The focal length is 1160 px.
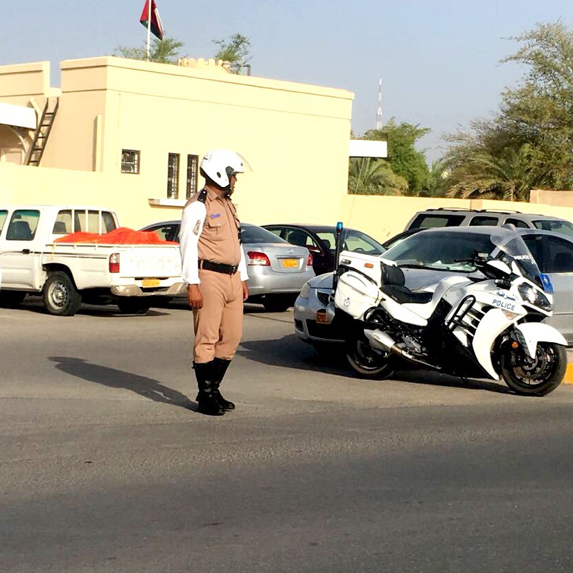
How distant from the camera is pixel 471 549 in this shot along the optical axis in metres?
5.65

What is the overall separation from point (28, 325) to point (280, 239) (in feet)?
19.3

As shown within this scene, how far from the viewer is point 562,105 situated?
168 feet

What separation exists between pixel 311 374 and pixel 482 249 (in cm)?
250

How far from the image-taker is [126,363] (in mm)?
12489

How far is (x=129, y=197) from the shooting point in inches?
1283

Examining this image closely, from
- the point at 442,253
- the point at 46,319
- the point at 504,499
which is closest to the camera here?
the point at 504,499

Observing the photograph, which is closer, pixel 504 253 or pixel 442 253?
pixel 504 253

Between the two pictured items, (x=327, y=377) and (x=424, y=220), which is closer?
(x=327, y=377)

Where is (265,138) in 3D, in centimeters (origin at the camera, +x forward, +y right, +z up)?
(3643, -68, 465)

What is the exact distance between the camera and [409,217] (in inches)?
1530

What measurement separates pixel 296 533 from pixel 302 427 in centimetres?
301

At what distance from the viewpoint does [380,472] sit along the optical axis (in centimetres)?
738

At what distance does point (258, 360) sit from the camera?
1313cm

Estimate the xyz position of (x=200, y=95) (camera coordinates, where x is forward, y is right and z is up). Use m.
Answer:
(34.67, -2.57, 5.70)

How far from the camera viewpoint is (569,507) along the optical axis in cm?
656

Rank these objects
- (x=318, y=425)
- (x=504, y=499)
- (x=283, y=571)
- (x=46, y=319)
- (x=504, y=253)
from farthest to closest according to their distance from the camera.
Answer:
(x=46, y=319) → (x=504, y=253) → (x=318, y=425) → (x=504, y=499) → (x=283, y=571)

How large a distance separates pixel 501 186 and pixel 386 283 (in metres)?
41.8

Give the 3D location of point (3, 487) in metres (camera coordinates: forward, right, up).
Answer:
(6.74, -1.64, -1.17)

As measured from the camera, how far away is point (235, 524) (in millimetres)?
6025

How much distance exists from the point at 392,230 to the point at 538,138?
1511cm

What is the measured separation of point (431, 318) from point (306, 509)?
4.90 metres

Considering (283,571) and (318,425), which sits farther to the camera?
(318,425)
